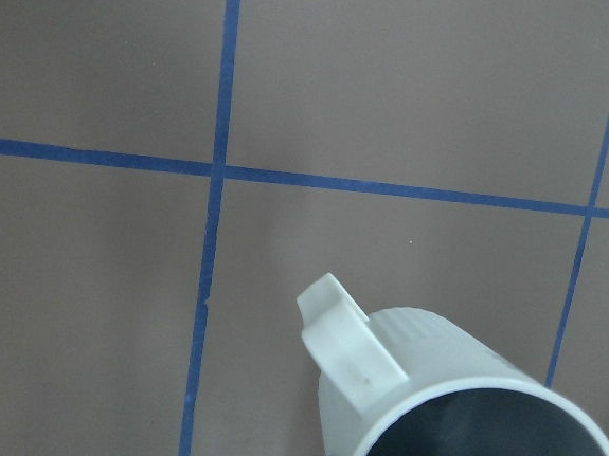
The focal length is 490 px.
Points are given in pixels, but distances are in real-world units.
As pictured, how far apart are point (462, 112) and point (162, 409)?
356 millimetres

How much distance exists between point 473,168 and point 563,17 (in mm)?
164

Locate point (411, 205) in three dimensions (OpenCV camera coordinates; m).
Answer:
(0.095, -0.020, 0.435)

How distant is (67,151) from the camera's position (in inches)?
12.98

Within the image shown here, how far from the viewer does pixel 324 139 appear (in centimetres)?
39.3

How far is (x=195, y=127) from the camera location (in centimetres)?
35.6

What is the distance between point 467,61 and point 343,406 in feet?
1.151

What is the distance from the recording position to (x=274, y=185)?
1.268 ft

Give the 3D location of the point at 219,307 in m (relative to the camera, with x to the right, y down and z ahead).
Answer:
(-0.067, 0.063, 0.392)

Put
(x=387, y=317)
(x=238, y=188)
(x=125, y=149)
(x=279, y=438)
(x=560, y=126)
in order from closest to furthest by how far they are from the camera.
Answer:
(x=387, y=317) → (x=125, y=149) → (x=238, y=188) → (x=279, y=438) → (x=560, y=126)

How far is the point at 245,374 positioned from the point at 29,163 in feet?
0.753

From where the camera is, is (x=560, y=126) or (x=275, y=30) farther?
(x=560, y=126)

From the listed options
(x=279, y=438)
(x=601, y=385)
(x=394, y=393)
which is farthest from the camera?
(x=601, y=385)

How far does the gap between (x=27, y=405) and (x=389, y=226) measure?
1.028ft

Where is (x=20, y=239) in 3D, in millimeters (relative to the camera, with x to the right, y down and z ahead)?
(-192, 8, 331)

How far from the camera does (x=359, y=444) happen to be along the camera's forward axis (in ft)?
0.495

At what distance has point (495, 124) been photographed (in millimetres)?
449

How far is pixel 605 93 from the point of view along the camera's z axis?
1.601 feet

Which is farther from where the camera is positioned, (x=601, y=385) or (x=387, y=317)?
(x=601, y=385)

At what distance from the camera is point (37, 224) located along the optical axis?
13.11 inches

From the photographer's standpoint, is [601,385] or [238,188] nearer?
[238,188]

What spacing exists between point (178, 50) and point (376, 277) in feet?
0.810

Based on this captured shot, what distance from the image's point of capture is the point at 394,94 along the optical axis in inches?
16.00
